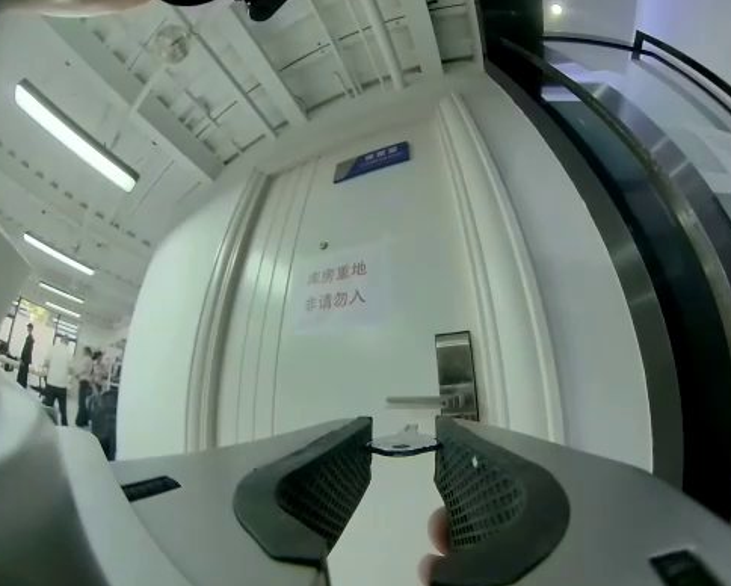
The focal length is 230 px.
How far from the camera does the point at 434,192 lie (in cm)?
59.8

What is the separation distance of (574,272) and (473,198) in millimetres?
281

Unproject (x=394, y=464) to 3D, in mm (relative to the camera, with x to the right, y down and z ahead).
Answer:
(49, 331, 370)

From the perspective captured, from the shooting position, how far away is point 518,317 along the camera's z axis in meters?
0.339

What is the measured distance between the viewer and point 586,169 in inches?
13.51

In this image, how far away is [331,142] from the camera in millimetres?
917

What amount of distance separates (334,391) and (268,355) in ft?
0.816

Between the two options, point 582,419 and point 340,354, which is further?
point 340,354

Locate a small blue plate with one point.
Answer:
(404, 446)

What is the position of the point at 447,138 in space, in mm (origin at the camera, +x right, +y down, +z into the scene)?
(251, -507, 635)

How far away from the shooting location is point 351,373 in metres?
0.490

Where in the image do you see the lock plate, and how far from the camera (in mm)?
(453, 364), 396 mm

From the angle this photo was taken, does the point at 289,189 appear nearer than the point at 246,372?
No

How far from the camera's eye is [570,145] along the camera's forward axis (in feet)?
1.253

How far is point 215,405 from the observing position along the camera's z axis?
25.20 inches

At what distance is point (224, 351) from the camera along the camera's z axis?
718mm

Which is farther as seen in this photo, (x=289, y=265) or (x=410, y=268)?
(x=289, y=265)

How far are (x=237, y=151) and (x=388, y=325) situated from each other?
1.842m

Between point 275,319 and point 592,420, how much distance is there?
2.534 feet
